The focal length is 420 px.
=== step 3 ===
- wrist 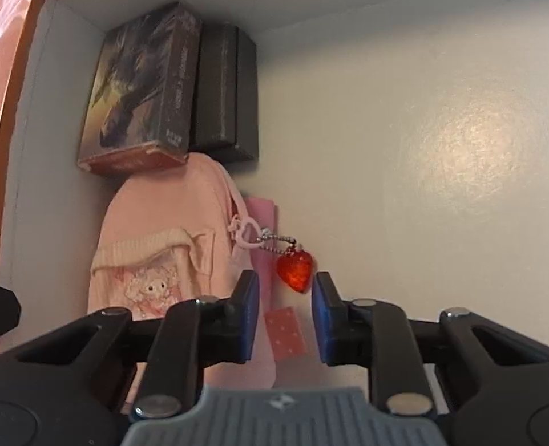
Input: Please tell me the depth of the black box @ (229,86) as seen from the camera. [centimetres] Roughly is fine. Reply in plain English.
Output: The black box @ (229,86) lies at roughly 21 centimetres from the camera.
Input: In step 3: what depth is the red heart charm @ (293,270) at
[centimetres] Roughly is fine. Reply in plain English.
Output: The camera sees the red heart charm @ (293,270) at a depth of 20 centimetres.
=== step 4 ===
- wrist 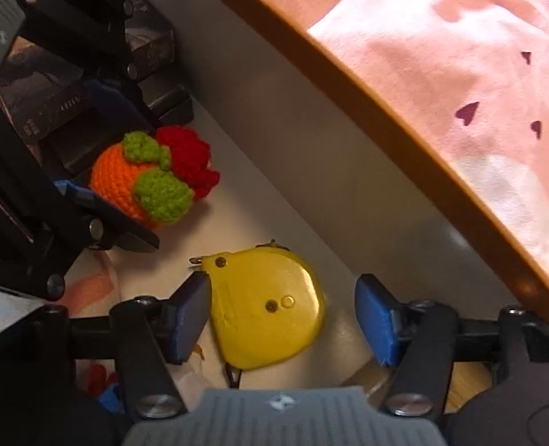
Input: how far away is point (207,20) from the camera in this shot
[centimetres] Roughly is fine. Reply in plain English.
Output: Point (207,20) has a depth from the camera of 15 centimetres.
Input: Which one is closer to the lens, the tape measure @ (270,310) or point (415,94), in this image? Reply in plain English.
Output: In this photo, of the tape measure @ (270,310) and point (415,94), the one closer to the camera is the tape measure @ (270,310).
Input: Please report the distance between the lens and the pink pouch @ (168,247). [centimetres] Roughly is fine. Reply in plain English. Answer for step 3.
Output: Looking through the camera, the pink pouch @ (168,247) is about 18 centimetres away.
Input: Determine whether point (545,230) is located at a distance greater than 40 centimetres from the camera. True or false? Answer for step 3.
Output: False.
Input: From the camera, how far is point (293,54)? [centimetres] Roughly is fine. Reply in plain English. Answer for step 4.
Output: The range from the camera to point (293,54) is 12 centimetres.
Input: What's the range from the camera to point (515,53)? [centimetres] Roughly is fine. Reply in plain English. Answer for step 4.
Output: From where the picture was taken, point (515,53) is about 22 centimetres away.
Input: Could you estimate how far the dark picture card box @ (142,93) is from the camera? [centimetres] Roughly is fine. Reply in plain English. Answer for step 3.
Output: The depth of the dark picture card box @ (142,93) is 19 centimetres.
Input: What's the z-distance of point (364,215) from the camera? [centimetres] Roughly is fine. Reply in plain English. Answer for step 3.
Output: The picture puts point (364,215) at a depth of 20 centimetres.
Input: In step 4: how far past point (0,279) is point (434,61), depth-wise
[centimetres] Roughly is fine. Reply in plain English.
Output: Along the viewing axis, point (434,61) lies beyond point (0,279) by 11 centimetres.
